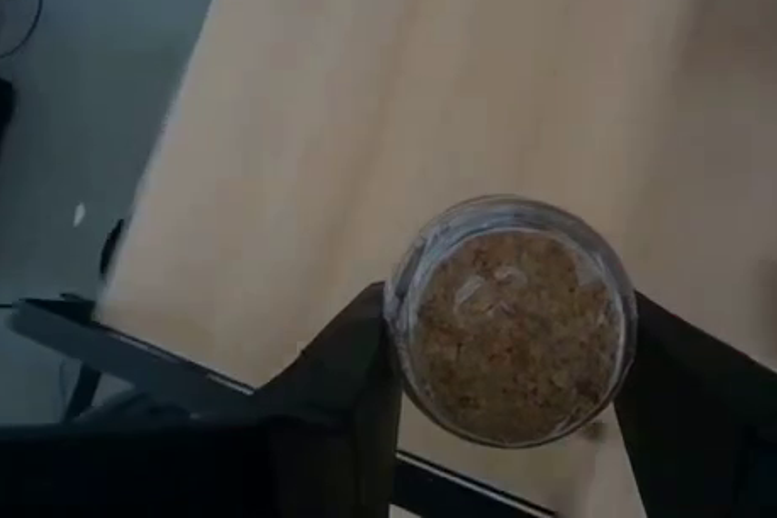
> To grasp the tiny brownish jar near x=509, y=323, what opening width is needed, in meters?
0.035
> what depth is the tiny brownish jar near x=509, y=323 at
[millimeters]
77
